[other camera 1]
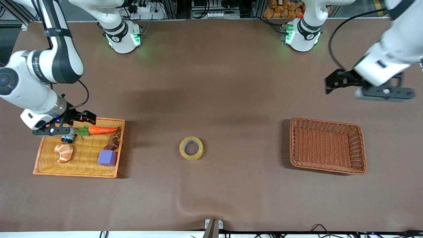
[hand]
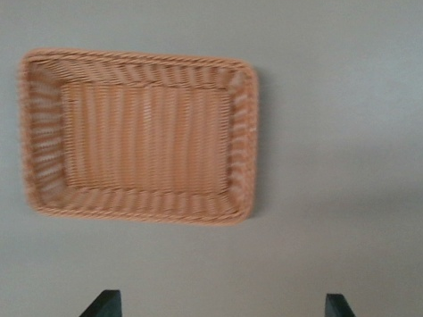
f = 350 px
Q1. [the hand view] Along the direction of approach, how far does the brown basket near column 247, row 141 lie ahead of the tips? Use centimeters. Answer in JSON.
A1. {"estimate_cm": 35.7}

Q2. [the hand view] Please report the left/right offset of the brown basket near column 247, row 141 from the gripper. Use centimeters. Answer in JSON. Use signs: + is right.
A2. {"right_cm": 1.3}

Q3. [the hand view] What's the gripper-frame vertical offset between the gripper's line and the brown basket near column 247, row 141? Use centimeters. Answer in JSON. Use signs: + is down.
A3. {"down_cm": -9.0}

